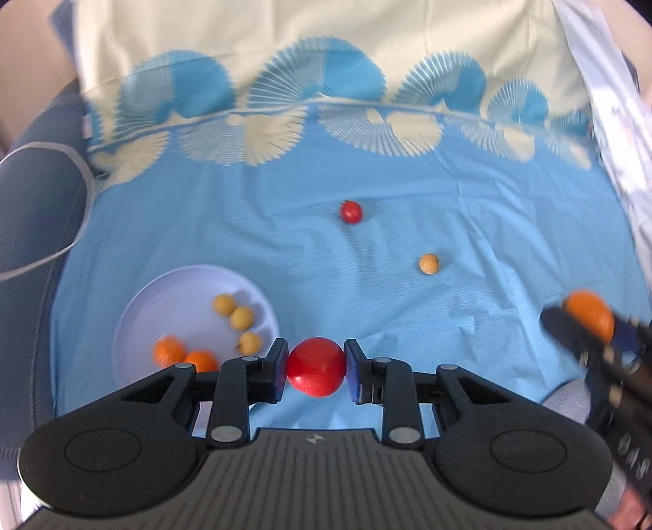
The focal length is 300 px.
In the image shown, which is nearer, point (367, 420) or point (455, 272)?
point (367, 420)

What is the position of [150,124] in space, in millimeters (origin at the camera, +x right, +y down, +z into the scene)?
(-337, -299, 492)

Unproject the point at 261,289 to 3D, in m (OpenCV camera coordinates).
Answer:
(-0.068, 0.020, 0.363)

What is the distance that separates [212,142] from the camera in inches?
19.61

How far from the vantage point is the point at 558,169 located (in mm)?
539

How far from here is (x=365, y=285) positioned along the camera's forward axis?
371 mm

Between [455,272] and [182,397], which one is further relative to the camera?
[455,272]

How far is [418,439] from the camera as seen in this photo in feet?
0.194

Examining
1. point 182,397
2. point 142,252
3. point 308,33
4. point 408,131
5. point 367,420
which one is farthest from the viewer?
point 408,131

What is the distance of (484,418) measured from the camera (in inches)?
2.37

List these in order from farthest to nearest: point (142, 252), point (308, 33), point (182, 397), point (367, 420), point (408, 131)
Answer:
point (408, 131)
point (308, 33)
point (142, 252)
point (367, 420)
point (182, 397)

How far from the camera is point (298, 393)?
0.939ft

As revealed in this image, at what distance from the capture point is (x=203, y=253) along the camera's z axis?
0.382 meters

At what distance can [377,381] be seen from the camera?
0.097m

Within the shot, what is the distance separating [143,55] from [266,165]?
34.0 centimetres

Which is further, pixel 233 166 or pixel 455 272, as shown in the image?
pixel 233 166

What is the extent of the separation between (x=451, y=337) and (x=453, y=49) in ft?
1.873

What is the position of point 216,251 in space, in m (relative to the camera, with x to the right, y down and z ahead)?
(-0.133, -0.028, 0.386)

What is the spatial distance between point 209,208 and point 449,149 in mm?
459

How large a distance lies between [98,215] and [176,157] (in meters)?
0.178

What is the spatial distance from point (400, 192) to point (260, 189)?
21.9 centimetres

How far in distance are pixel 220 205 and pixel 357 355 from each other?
372mm

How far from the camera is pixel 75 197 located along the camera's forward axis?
39.3 cm
